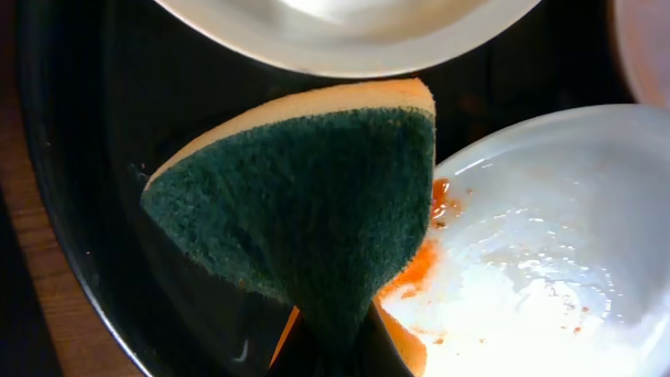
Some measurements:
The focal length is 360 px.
**Question:** Next, the distance between the sponge at pixel column 309, row 196 and pixel column 487, row 107.
**Answer:** about 11.0 cm

**Question:** Estimate the distance between the camera and the sponge at pixel column 309, row 196.
**Answer:** about 6.9 cm

**Question:** distance camera pixel column 419, row 24
**Answer:** about 12.9 cm

**Question:** Which is at less depth: pixel column 299, row 344 or pixel column 176, row 343?
**Answer:** pixel column 299, row 344

**Question:** From the camera, how far is pixel column 487, row 107?
**Answer:** about 14.7 cm

**Question:** I'm wondering how far pixel column 176, row 343 is from pixel column 650, row 25.
**Answer:** about 23.2 cm

**Question:** Is pixel column 650, row 25 more in the foreground than pixel column 352, row 321?
**Answer:** nope

**Question:** So how far away from us is pixel column 194, row 4 in this picture?
**Answer:** about 11.1 cm

